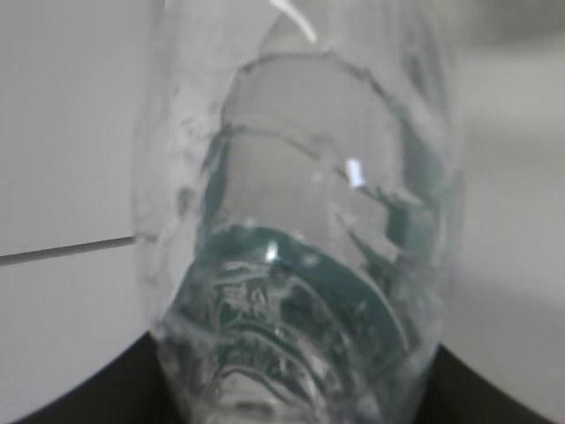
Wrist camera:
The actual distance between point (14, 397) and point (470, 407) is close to 15.2 in.
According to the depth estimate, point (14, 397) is 13.6 in from the camera.
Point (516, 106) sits 7.7 in from the camera.
